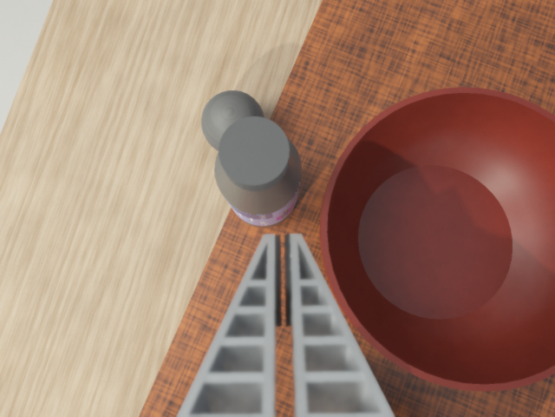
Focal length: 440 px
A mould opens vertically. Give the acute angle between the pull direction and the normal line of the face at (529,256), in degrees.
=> About 42°.
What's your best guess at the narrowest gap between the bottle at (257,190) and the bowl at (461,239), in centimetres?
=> About 1.4 cm.
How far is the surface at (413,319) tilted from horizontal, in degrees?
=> About 40°.
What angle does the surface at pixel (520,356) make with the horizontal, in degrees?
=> About 76°.
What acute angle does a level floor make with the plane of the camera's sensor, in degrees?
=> About 9°.
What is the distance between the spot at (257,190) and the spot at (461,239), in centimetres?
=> About 15.2 cm.
